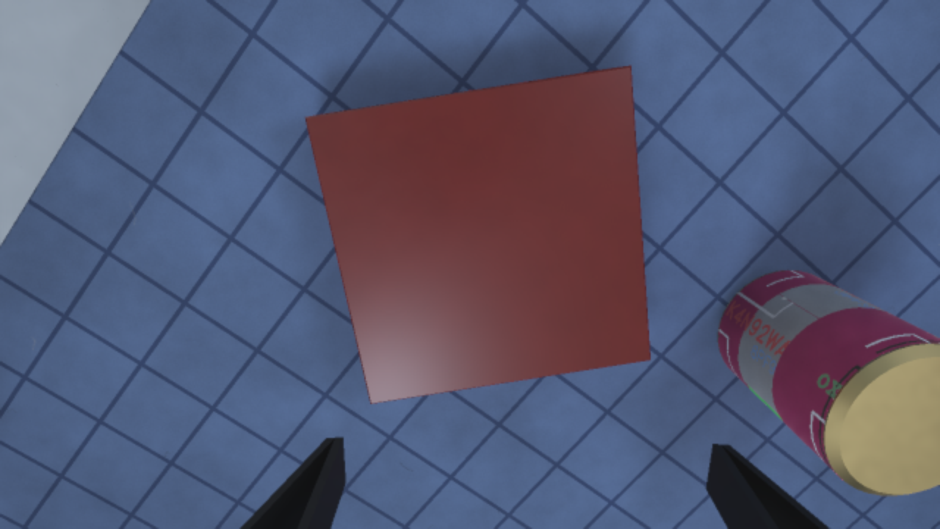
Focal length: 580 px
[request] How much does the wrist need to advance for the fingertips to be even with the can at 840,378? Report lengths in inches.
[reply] Approximately 5.1in
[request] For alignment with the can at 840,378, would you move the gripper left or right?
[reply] Right
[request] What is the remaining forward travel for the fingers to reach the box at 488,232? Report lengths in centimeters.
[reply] Approximately 19.0cm
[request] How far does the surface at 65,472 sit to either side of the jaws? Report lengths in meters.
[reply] Left: 0.264m
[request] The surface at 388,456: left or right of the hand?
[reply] Left
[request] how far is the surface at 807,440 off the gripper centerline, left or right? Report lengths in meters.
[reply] Right: 0.143m
